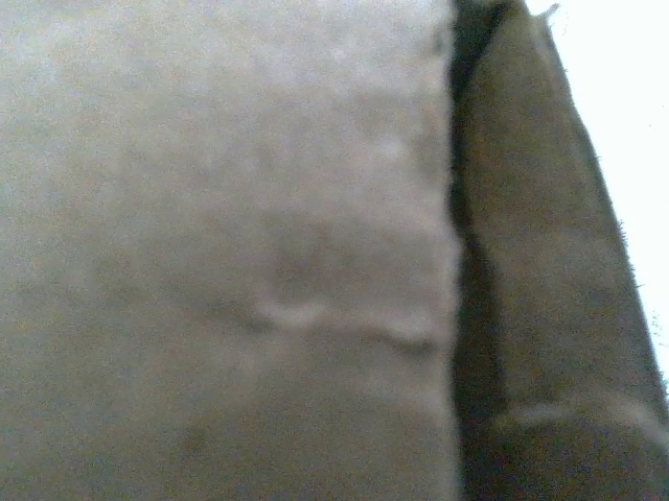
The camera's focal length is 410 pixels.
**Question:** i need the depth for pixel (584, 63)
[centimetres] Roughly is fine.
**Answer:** around 18 centimetres

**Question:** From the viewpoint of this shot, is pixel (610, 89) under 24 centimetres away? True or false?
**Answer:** true

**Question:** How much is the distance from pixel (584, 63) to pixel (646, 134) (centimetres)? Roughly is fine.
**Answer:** around 4 centimetres

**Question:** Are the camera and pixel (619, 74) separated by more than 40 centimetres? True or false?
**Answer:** false

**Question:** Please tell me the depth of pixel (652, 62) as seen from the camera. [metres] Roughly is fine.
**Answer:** around 0.18 metres

